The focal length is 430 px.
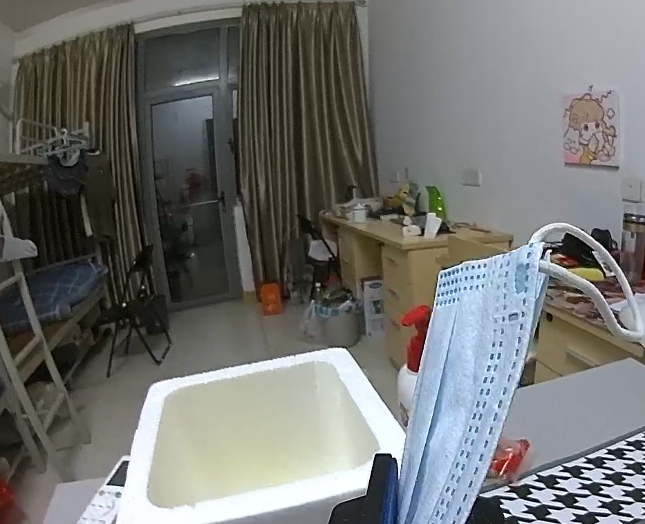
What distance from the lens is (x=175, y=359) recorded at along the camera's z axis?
107.73 inches

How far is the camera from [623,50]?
3.651 feet

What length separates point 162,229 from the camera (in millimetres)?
3747

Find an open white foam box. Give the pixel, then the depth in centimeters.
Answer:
[253,435], 33.8 centimeters

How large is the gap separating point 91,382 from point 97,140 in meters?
2.027

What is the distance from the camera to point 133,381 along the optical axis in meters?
2.477

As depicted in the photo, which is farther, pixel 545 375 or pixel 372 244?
pixel 372 244

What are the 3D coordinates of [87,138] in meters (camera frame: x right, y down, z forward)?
(-2.030, -1.137, 3.145)

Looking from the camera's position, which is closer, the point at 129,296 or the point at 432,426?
the point at 432,426

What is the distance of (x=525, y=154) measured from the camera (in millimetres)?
1766

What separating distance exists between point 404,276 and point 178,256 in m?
2.557

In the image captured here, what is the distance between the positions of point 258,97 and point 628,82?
9.871ft

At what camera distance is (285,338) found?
2870 millimetres

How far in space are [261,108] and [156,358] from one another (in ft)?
7.222

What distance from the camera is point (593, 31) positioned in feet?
4.041

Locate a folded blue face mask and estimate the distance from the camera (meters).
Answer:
[471,400], 0.079 meters

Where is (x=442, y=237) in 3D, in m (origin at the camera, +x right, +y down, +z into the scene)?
(0.540, -0.121, 1.903)

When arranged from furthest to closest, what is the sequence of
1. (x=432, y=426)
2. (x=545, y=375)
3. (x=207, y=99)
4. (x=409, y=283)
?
1. (x=207, y=99)
2. (x=409, y=283)
3. (x=545, y=375)
4. (x=432, y=426)

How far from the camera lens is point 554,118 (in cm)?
153.6

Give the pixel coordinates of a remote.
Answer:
[97,511]
